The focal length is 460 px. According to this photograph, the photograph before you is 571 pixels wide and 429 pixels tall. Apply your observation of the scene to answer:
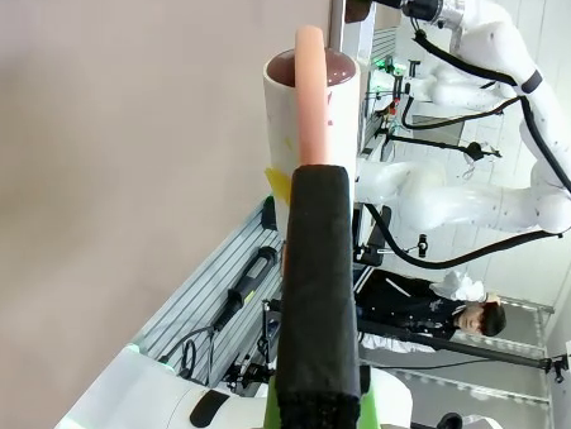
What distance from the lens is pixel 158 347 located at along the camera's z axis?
682 mm

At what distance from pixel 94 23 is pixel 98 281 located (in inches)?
7.38

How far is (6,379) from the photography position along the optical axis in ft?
0.797

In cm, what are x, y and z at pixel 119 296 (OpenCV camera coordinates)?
(-13.7, 6.6, 35.7)

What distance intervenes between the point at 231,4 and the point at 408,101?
220.1 cm

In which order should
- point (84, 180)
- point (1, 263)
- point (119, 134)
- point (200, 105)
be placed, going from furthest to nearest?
point (200, 105), point (119, 134), point (84, 180), point (1, 263)

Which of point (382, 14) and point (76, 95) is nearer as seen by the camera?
point (76, 95)

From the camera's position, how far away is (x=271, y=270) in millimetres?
1097

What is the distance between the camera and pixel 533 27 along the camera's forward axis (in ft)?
10.463

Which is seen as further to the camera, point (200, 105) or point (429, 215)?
point (429, 215)

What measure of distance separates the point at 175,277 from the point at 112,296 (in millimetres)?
100

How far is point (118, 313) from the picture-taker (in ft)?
1.173

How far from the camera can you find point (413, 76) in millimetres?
2800

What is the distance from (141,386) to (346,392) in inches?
18.41

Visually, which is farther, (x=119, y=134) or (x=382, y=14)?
(x=382, y=14)

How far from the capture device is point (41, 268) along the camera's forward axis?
10.46 inches

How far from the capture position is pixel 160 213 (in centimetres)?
39.6

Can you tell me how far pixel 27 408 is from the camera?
0.261 m

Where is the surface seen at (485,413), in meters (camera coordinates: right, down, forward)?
(1.527, 1.478, 3.020)

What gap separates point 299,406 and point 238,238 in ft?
2.780

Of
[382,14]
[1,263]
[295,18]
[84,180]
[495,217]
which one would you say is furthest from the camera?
[382,14]

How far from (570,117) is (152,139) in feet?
13.134

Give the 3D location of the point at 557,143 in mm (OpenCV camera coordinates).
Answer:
(550, -154, 813)
